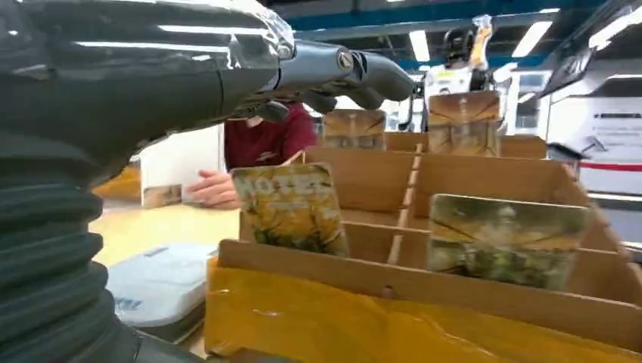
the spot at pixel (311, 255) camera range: 7 in
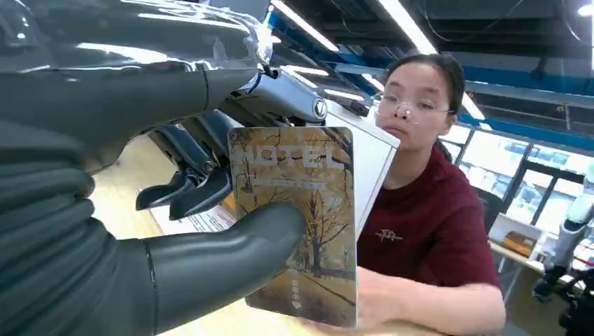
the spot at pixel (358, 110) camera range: 17 in
